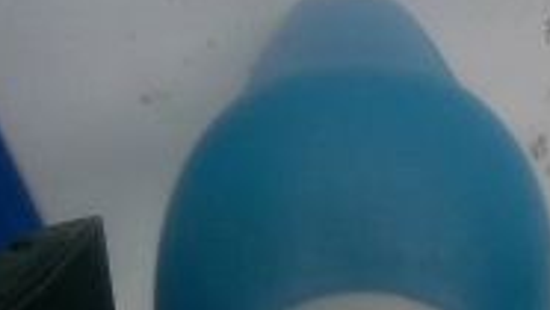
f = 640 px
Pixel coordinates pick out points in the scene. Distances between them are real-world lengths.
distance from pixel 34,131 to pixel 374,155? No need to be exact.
I'd say 20 cm.
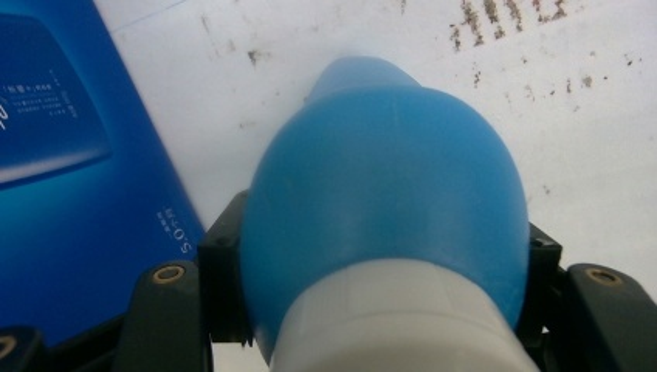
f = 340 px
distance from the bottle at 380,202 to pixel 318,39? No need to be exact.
I'd say 16 cm.
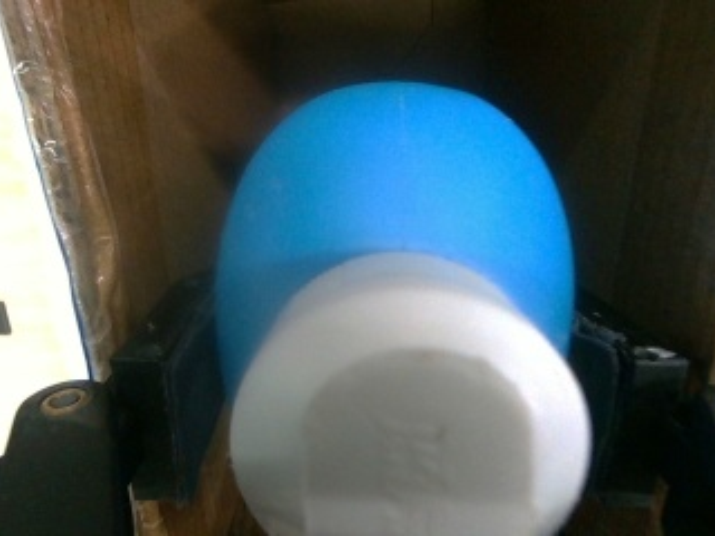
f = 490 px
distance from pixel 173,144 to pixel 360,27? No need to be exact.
I'd say 13 cm.
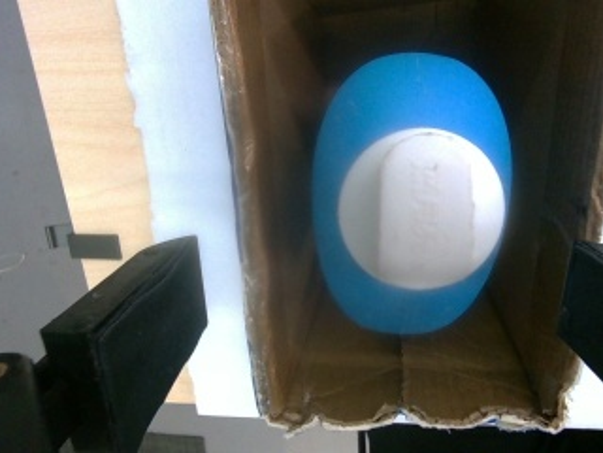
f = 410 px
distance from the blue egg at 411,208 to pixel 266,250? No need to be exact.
I'd say 6 cm.
